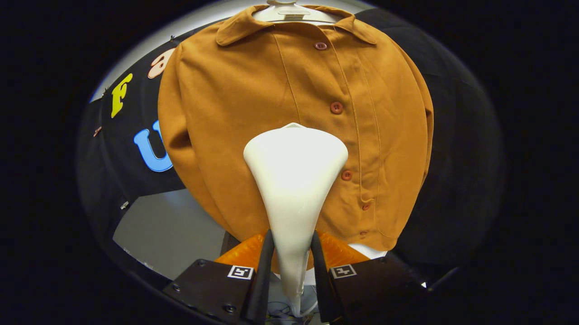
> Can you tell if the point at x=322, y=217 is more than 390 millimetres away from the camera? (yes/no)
no
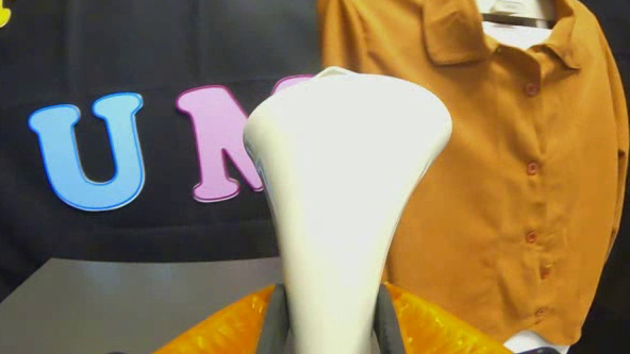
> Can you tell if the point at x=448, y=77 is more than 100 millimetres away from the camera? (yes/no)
yes
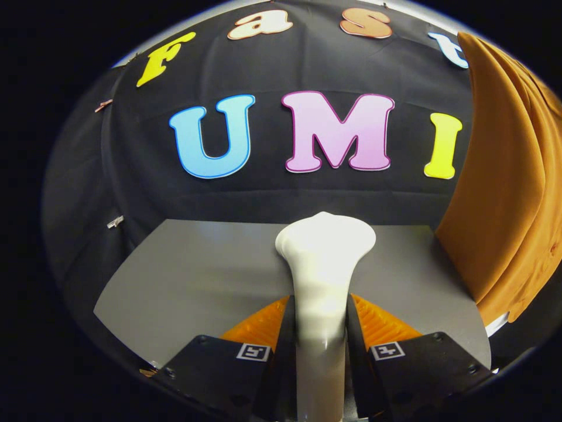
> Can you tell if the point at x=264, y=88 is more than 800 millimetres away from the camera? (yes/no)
no
